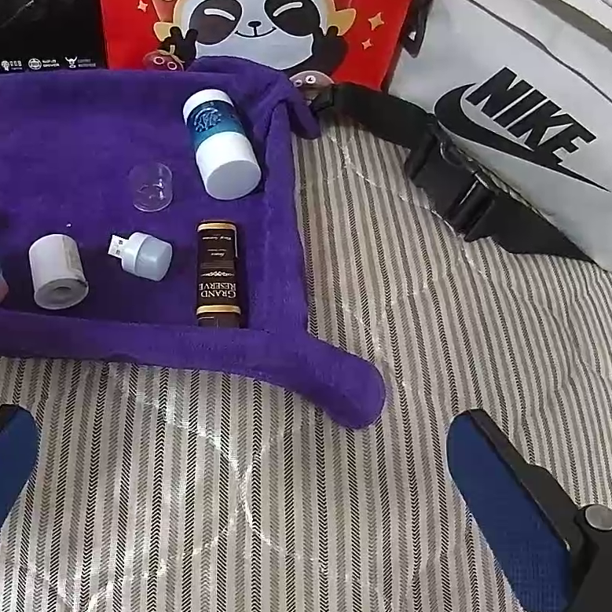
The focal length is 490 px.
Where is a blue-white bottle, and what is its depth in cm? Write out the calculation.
Pixel: (221, 143)
Edges: (195, 152), (248, 136)
Size in pixels = sqrt((248 - 195)^2 + (152 - 136)^2) = 55 px
Physical size: about 3.4 cm
Distance from the camera = focal length * physical size / size in pixels = 490 * 3.4 / 55 = 30.3 cm
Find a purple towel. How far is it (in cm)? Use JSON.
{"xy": [108, 324], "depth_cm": 22.0}
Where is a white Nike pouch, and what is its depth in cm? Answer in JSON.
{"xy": [571, 100], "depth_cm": 25.6}
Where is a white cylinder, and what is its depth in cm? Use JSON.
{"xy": [56, 270], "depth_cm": 23.8}
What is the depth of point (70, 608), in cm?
17.6
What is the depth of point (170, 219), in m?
0.297
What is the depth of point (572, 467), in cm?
22.5
